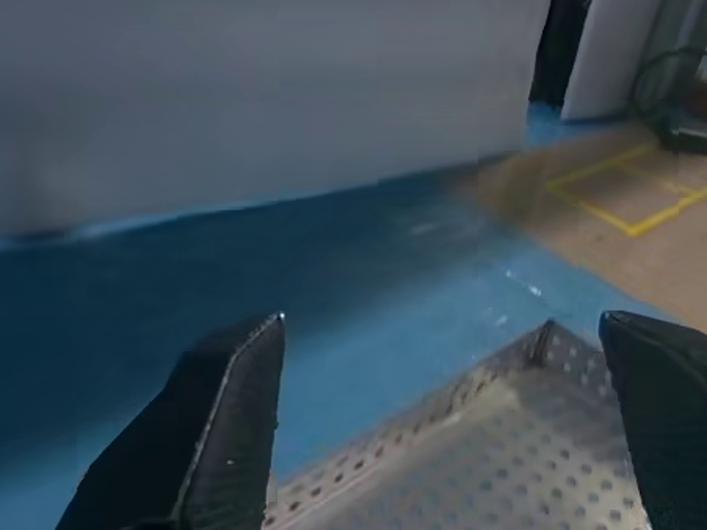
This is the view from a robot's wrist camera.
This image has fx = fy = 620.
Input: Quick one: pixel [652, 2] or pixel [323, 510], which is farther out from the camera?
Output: pixel [652, 2]
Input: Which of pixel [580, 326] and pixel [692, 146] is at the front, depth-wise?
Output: pixel [580, 326]
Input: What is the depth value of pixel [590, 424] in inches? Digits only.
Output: 15.5
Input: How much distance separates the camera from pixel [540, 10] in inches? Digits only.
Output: 27.0
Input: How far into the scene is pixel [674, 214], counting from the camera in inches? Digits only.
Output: 26.0
